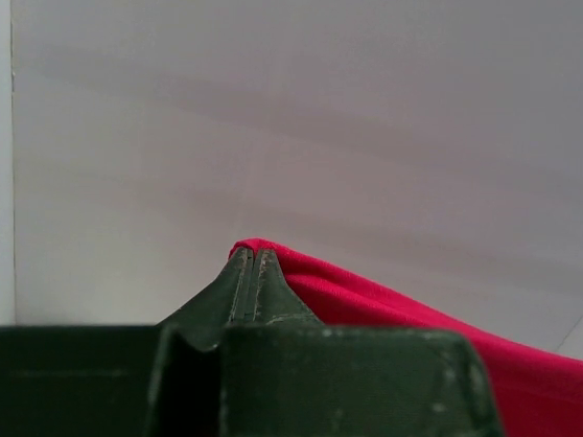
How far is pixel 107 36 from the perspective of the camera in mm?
565

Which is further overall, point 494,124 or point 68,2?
point 494,124

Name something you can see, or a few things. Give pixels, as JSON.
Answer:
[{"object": "red t-shirt", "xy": [540, 386]}]

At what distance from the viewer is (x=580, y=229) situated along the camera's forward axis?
2.767 feet

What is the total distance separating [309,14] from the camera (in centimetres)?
58.9

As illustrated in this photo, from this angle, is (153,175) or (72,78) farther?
(153,175)

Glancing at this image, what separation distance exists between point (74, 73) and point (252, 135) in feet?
0.919

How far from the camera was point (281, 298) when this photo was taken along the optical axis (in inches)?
3.79

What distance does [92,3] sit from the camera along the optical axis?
0.543 m

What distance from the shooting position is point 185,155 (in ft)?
2.185

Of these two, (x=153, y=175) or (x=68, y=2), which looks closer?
(x=68, y=2)

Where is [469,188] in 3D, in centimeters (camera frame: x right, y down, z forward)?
(32.6, -5.5, 76.4)

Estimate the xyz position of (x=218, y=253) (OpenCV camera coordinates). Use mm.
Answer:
(-136, 65, 764)

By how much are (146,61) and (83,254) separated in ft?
1.209

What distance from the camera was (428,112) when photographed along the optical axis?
68.4 cm

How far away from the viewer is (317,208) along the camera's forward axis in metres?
0.745

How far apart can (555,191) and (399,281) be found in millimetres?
335

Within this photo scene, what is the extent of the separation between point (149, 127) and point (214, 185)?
14.2 cm
